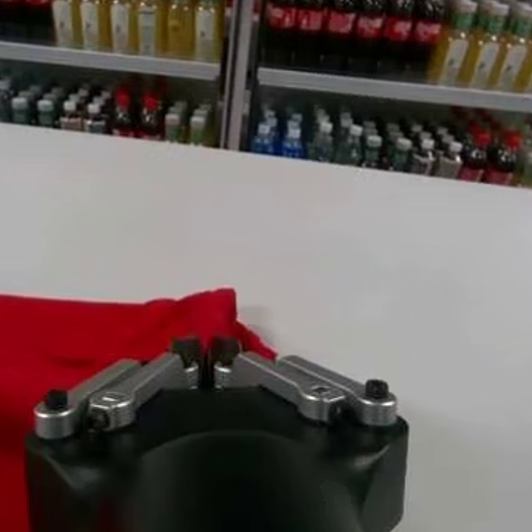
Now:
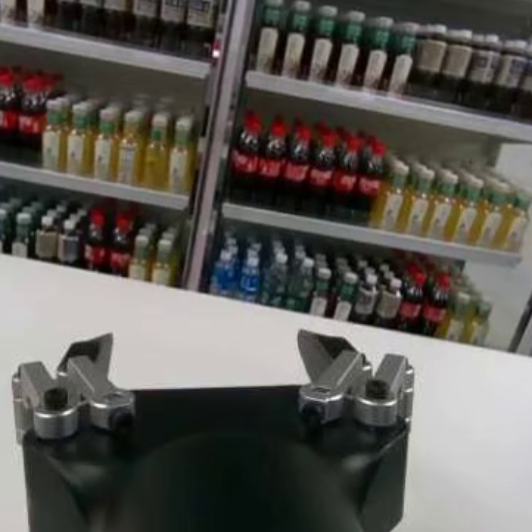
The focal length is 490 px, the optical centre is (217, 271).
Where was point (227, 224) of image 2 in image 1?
[264, 94]
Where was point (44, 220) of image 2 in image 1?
[67, 105]
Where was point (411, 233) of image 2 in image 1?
[477, 86]
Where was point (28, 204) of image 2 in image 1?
[49, 90]
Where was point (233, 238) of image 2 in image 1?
[271, 110]
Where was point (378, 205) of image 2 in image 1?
[437, 55]
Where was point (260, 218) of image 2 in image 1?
[300, 83]
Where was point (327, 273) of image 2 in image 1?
[378, 141]
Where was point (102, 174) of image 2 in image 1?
[122, 47]
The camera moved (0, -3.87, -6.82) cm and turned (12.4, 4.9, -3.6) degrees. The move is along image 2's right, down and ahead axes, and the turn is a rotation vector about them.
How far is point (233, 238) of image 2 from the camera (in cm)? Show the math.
Same point in image 1: (271, 110)
Lens distortion: small
Without the rotation = (271, 110) rotated by (-12.4, -4.9, 3.6) degrees = (234, 224)
Shift in y = 224 - 238 = -14 px
Pixels from centre = 224 - 271 = -47 px
Depth = (focal length · move down - pixels from centre · move ahead) / shift = (490 · (-3.87) - (-47) · (-6.82)) / (-14) = (-1896.3 - 320.54) / (-14) = -2216.84 / (-14) = 158.3 cm
